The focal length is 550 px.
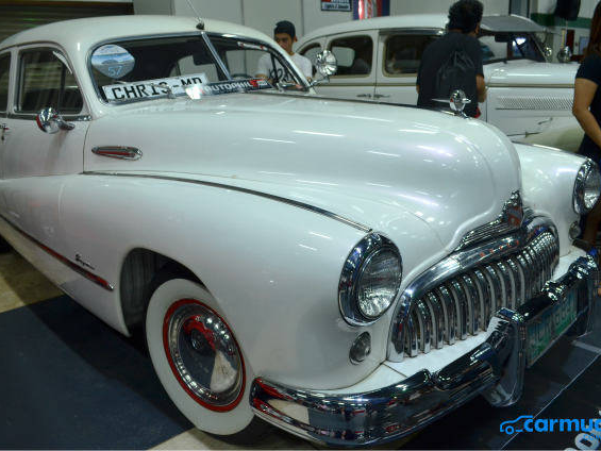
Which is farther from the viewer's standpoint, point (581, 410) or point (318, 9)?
point (318, 9)

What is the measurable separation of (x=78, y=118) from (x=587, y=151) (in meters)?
2.61

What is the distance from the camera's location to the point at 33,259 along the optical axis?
2.74 metres

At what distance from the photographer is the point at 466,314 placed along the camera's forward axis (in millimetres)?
1697

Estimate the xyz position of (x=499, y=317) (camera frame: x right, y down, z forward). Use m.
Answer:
(0.61, 0.28, 1.71)

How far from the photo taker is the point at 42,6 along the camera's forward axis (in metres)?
6.47

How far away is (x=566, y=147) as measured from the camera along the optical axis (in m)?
3.67

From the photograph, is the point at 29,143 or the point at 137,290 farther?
the point at 29,143

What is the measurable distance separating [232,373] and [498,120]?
423 centimetres

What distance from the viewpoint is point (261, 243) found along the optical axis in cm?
150

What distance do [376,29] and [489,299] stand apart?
4397 millimetres

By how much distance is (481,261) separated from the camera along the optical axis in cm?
172

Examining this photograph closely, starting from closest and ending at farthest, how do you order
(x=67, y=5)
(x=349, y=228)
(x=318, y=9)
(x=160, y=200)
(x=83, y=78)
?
(x=349, y=228) < (x=160, y=200) < (x=83, y=78) < (x=67, y=5) < (x=318, y=9)

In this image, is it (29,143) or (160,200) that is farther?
(29,143)

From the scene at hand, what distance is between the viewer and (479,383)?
5.27 feet

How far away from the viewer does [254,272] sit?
4.84 ft

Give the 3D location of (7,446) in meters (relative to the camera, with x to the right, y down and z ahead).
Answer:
(-1.05, 0.79, 1.94)

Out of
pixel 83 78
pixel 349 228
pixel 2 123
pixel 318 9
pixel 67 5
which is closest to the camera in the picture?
pixel 349 228

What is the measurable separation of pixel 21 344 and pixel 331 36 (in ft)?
15.1

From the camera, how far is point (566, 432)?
194 cm

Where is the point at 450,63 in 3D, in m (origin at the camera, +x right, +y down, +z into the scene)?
(0.95, -1.03, 3.51)

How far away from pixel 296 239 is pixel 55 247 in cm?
140

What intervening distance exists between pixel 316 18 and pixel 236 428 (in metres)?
7.22
